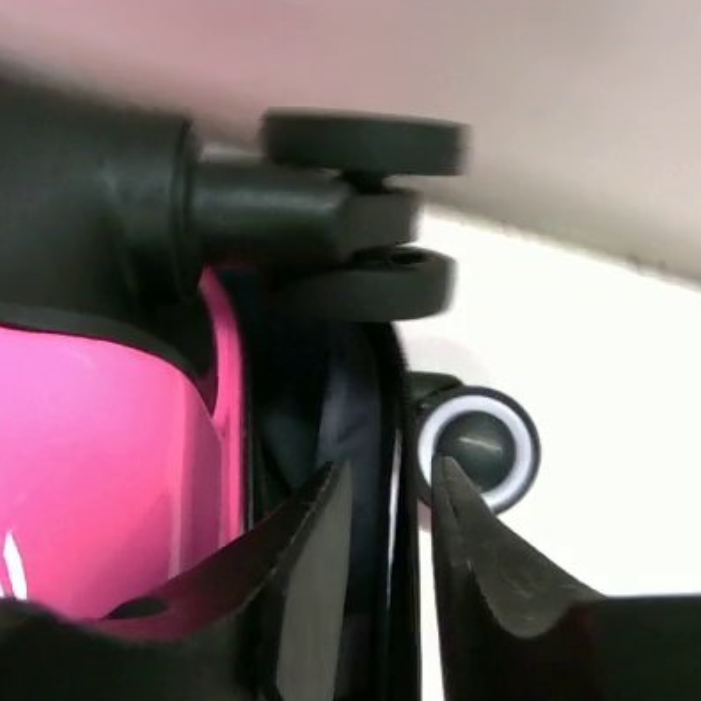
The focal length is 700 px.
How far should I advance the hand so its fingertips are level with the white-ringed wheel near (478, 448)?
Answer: About 7.4cm
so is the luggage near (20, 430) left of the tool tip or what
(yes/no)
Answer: Yes
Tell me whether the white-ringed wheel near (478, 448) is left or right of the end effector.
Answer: Right
